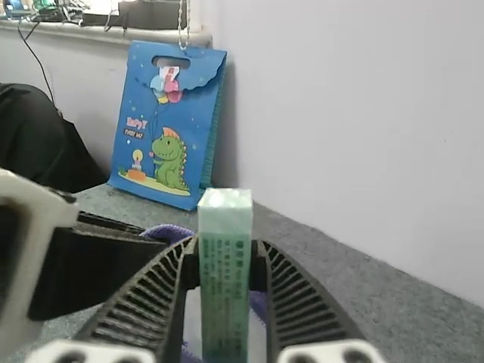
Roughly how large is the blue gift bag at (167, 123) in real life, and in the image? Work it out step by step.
Physical size ≈ 25.9 cm
Opposite edges: (156, 201), (178, 47)
Apparent size = √((178 − 156)² + (201 − 47)²) = 156 px
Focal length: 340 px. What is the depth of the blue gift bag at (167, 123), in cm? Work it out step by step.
Depth = focal length × physical size / apparent size = 340 × 25.9 / 156 = 56.4 cm
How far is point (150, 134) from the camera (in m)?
0.58
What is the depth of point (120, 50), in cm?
72.8
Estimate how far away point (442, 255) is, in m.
0.41
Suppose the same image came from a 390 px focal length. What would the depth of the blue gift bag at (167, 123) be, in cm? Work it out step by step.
Depth = focal length × physical size / apparent size = 390 × 25.9 / 156 = 64.8 cm
